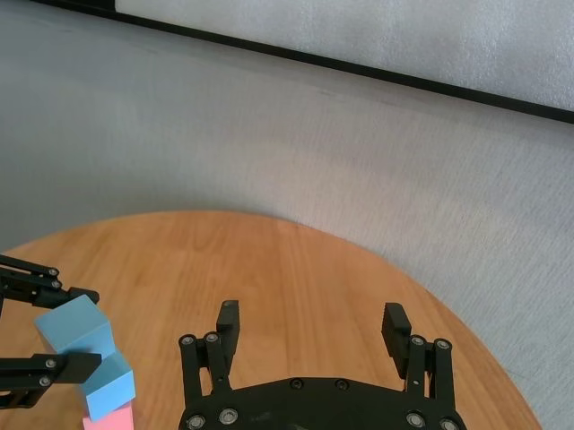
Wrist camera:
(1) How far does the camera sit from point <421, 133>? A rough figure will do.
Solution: 17 in
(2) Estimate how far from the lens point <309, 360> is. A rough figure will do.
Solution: 14 in
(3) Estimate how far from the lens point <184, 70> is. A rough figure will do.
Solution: 22 in
